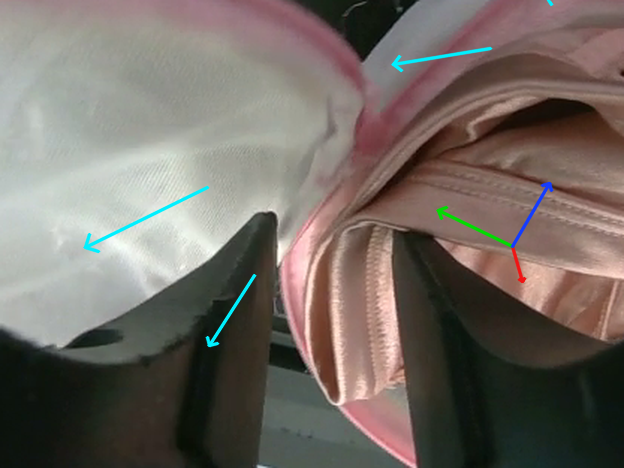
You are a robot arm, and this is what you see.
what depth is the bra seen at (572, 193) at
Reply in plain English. Measured from the camera, the bra seen at (572, 193) is 127 millimeters away.
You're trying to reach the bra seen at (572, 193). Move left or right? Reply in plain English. Relative to my fingers, the bra seen at (572, 193) is on my right.
